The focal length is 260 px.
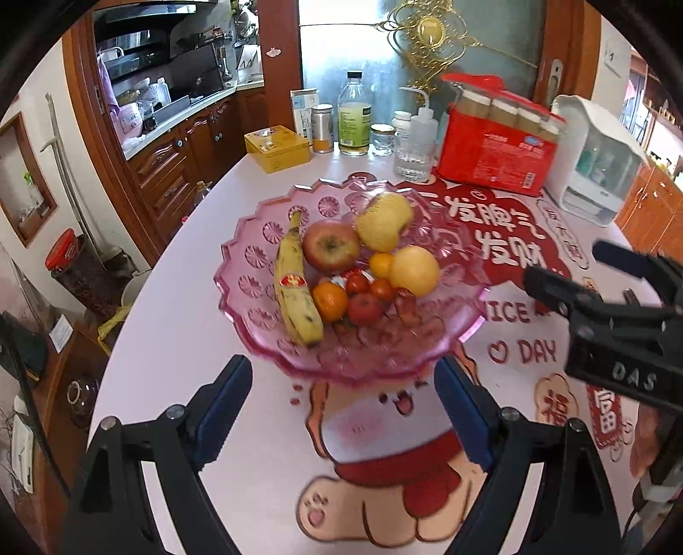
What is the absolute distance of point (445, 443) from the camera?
0.654 feet

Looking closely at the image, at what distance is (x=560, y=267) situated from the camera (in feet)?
1.10

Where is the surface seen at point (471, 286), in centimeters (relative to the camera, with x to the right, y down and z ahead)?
(12.8, -0.3, 23.5)

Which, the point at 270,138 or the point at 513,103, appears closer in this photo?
the point at 513,103

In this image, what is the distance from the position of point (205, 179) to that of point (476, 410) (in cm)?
177.1

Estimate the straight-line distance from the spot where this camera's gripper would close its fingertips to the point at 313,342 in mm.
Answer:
79

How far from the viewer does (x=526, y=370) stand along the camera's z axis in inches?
9.32

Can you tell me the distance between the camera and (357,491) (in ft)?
0.58

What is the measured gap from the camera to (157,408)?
21.3 cm

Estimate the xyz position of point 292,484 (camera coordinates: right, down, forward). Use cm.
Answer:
(-4.2, 17.0, 18.0)

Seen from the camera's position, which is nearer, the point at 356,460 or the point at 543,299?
the point at 543,299

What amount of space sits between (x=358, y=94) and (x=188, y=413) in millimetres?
576

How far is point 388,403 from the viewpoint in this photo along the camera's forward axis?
0.23 meters

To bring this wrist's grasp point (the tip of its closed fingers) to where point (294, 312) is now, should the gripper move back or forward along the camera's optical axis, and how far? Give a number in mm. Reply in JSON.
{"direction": "forward", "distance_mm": 91}

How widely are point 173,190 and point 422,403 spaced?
148.5 centimetres

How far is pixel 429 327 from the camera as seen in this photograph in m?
0.23

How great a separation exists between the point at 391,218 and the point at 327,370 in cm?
17.4

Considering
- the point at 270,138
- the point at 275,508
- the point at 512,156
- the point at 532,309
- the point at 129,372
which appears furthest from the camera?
the point at 270,138

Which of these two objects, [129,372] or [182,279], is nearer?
[129,372]

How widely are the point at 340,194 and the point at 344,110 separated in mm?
268

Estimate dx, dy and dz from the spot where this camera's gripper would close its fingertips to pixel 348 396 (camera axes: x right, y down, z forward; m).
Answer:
(0.008, 0.065, 0.102)

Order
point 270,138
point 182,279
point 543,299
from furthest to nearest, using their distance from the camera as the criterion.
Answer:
1. point 270,138
2. point 182,279
3. point 543,299

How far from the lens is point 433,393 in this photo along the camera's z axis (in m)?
0.23

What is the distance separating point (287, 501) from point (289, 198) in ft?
1.10

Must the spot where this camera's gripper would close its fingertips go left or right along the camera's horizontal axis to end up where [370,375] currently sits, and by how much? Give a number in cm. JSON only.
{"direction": "right", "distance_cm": 2.1}

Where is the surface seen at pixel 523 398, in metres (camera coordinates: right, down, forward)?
(0.200, 0.119, 0.217)

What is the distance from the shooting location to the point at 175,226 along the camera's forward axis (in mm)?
1198
